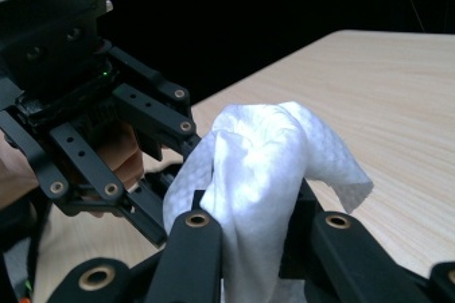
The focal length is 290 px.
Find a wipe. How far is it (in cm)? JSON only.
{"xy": [259, 166], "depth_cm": 7.6}
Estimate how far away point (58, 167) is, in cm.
13.0
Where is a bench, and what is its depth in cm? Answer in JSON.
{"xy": [420, 112], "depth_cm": 29.7}
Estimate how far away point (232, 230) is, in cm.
7.4
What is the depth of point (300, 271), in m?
0.08
